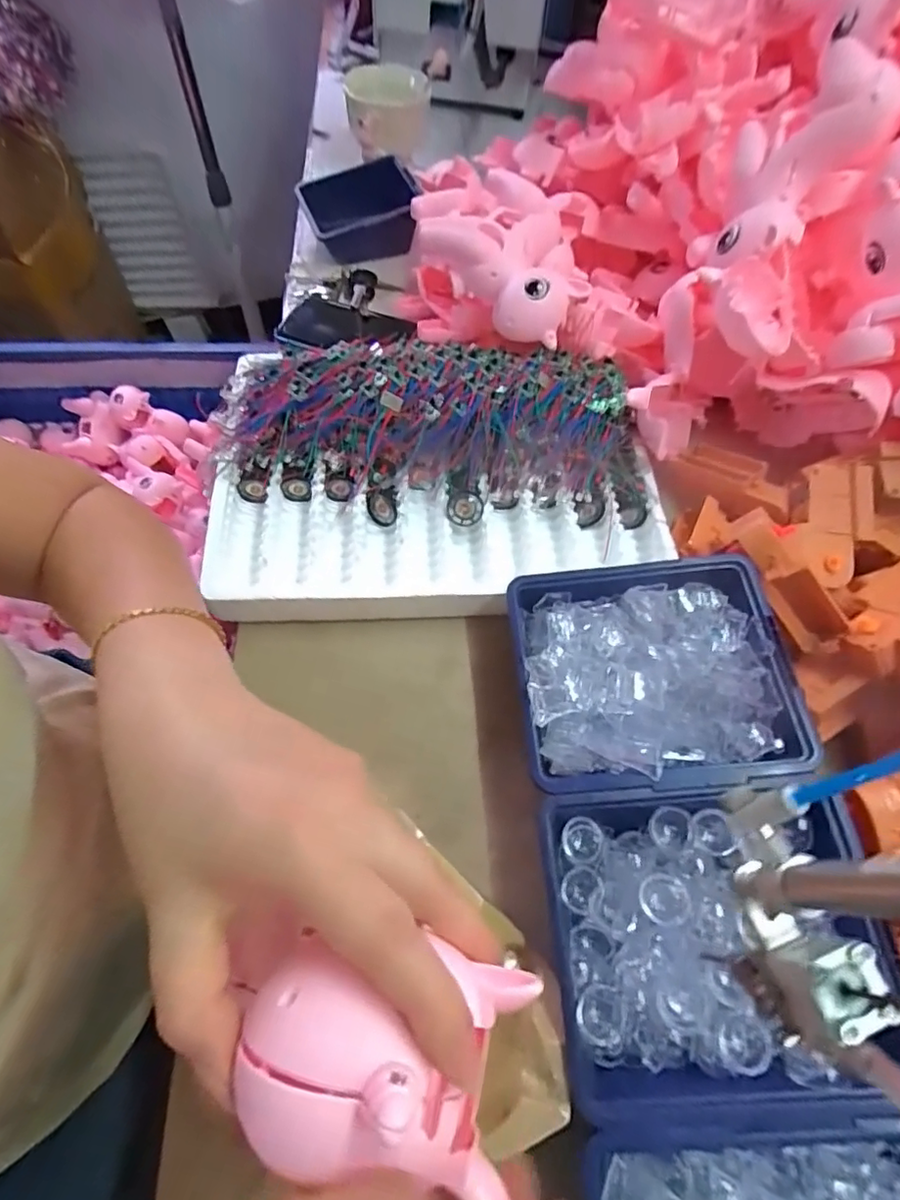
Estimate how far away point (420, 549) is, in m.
0.43
